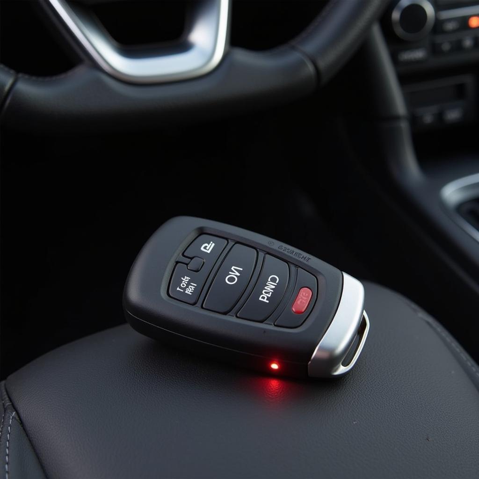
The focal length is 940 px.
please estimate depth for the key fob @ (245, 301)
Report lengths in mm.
Approx. 309 mm.
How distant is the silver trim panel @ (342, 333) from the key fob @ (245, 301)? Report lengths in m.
Approx. 0.03 m.
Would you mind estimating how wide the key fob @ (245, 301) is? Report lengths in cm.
Approx. 4 cm.
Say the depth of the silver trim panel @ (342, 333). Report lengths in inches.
Approx. 12 in.
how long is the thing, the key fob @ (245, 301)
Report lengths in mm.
Approx. 81 mm.
